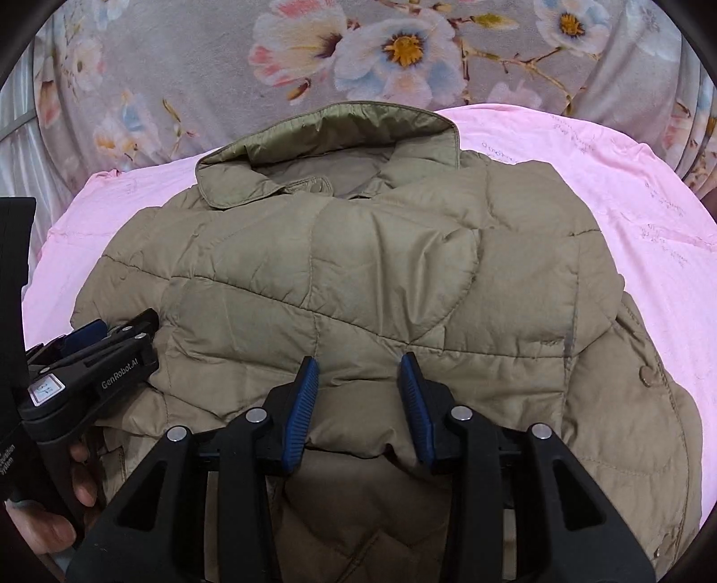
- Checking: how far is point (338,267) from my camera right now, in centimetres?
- Looks like 13.2cm.
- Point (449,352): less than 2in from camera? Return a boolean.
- false
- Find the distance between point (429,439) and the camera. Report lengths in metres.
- I'd estimate 0.068m.
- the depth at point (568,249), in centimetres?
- Roughly 12.5cm.
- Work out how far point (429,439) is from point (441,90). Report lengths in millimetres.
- I'd say 500mm.
